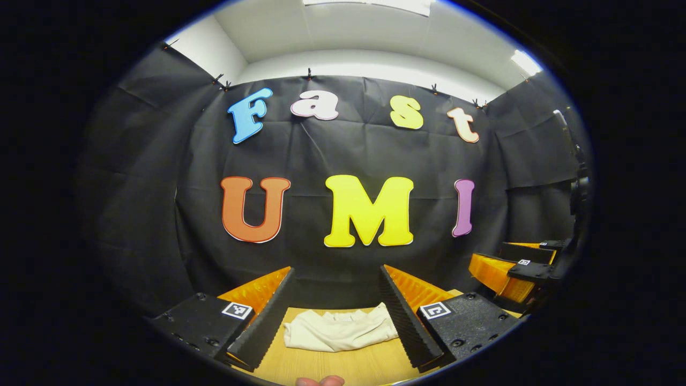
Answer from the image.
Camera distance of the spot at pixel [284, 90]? Around 679 millimeters.
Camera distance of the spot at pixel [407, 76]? Around 777 millimeters.
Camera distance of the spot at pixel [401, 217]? Around 630 millimeters.
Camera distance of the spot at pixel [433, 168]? Around 686 millimeters.
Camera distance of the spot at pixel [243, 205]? Around 580 millimeters.
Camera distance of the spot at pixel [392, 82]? Around 758 millimeters.
